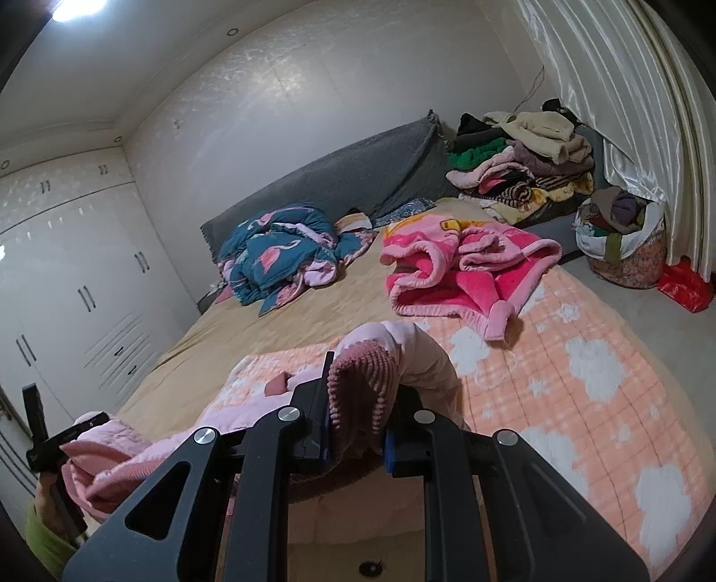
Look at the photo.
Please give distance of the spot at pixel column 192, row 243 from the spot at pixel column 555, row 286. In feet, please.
9.7 ft

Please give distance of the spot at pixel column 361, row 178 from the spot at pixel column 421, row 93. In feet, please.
2.9 ft

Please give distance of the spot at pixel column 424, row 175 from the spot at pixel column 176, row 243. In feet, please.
8.3 ft

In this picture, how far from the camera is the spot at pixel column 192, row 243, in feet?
8.1 ft

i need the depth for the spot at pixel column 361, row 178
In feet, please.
6.2 ft

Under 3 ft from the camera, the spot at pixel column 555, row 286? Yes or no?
yes

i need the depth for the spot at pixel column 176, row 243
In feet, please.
8.1 ft

